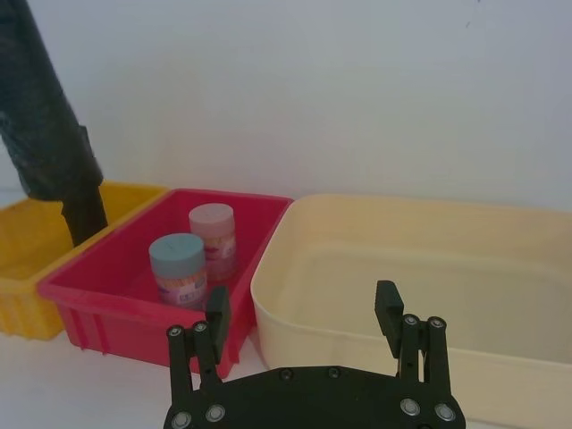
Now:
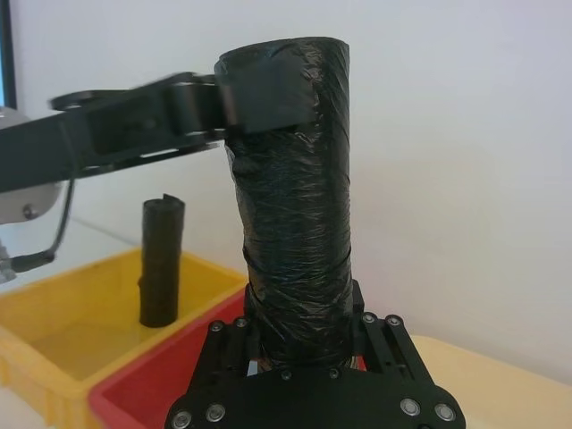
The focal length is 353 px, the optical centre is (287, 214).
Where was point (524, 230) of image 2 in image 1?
[385, 86]
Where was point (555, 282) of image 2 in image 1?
[415, 125]
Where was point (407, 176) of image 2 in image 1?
[286, 60]
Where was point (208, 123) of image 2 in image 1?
moved
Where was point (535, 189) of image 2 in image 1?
[387, 48]
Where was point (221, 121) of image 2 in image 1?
moved
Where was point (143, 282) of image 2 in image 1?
[66, 210]
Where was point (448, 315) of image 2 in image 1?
[345, 176]
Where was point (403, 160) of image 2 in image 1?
[279, 45]
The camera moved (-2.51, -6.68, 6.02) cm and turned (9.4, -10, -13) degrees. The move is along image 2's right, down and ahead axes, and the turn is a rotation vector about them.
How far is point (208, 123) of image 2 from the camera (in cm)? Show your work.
Match in image 1: it moved, so can't triangulate
Estimated depth ≈ 10.9 cm
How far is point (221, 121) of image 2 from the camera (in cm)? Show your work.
Match in image 1: it moved, so can't triangulate
Estimated depth ≈ 11.1 cm
